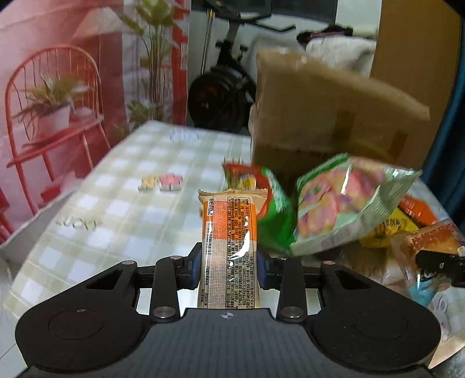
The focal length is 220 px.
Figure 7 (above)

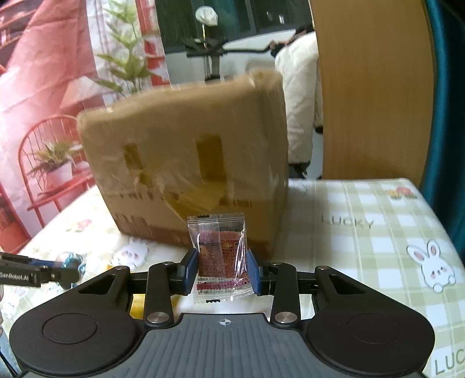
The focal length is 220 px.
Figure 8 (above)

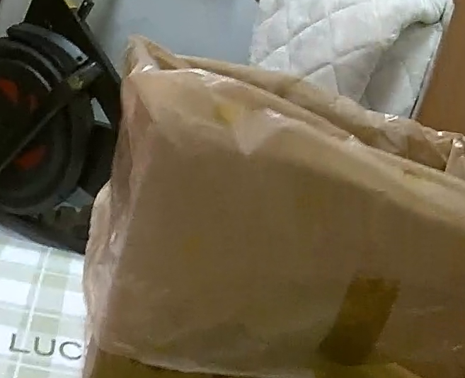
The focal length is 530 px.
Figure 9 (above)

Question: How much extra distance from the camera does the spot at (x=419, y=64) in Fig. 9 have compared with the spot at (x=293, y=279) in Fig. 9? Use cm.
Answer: 62.2 centimetres

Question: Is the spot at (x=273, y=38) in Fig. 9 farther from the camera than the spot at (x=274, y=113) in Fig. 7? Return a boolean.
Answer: true

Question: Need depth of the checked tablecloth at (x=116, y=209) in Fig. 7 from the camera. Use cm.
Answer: 31.6 centimetres

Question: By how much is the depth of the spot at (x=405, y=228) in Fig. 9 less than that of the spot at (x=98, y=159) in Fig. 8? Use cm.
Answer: 5.5 centimetres

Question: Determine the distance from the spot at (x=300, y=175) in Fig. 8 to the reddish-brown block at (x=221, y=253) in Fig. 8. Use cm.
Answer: 88.7 centimetres

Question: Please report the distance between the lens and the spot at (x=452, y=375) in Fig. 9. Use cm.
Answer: 27.7 centimetres

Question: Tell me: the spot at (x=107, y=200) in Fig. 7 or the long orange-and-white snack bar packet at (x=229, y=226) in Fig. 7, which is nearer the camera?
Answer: the long orange-and-white snack bar packet at (x=229, y=226) in Fig. 7

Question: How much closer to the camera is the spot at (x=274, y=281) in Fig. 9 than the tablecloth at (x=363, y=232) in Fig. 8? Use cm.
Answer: 4.7 centimetres

